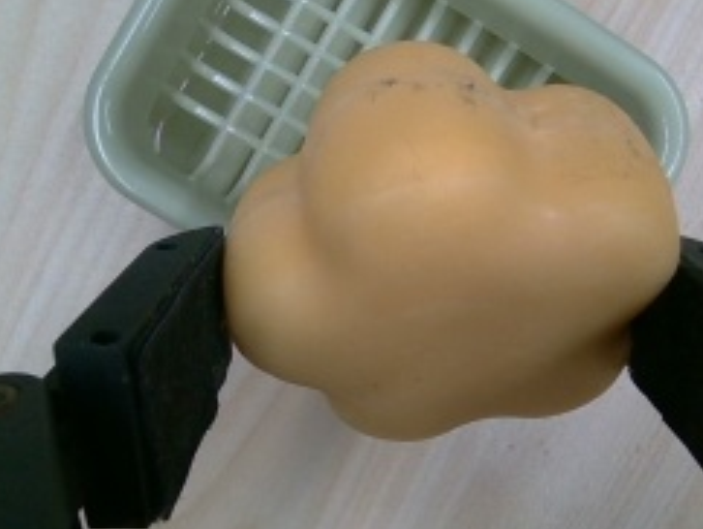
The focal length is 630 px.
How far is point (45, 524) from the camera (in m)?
0.052
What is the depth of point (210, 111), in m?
0.154
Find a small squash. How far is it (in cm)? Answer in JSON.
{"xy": [454, 242], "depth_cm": 7.2}
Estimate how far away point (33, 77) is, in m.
0.162
